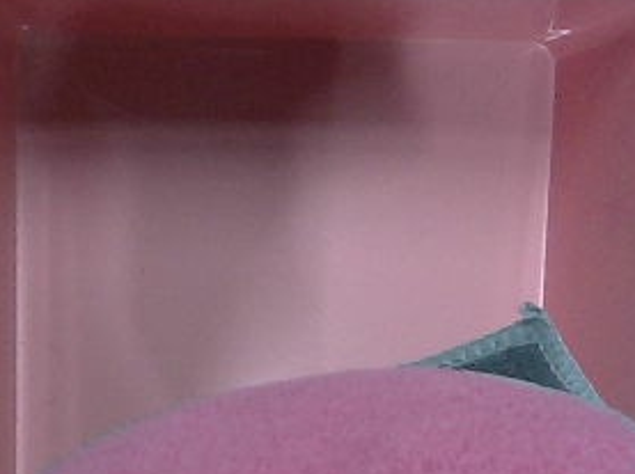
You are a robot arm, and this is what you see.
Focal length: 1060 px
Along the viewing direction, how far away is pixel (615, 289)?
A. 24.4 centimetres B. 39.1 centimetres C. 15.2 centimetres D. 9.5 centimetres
B
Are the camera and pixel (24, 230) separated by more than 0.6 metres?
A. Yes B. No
B
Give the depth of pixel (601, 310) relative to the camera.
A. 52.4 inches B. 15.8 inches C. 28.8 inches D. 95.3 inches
B
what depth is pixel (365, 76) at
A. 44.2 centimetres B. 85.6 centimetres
A
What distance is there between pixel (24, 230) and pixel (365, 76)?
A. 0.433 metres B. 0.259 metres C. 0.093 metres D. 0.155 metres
D
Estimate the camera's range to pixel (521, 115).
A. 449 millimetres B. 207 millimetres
A
